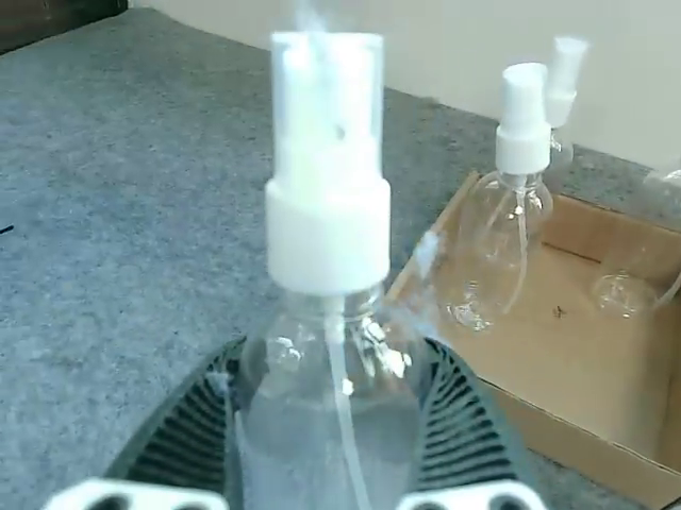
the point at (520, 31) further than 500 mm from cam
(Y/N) N
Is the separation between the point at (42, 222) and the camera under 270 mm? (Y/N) N
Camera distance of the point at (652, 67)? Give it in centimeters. 36.6 cm
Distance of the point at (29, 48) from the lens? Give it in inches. 22.5 in
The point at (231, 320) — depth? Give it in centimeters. 28.6 cm
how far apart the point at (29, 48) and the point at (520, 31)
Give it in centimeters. 55.9 cm
